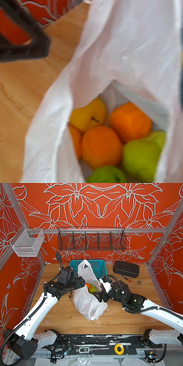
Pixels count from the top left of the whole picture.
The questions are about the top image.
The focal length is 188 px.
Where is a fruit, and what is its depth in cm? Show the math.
Position in the image: (109, 151)
Opposite edges: (81, 150), (121, 143)
Span in pixels = √((121 − 81)² + (150 − 143)²) = 41 px
Real span ≈ 7.3 cm
Distance from the camera = focal length × real span / span in pixels = 188 × 7.3 / 41 = 33.5 cm
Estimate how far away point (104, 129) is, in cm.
34.8
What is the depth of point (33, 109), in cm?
47.7
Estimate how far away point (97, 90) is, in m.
0.28
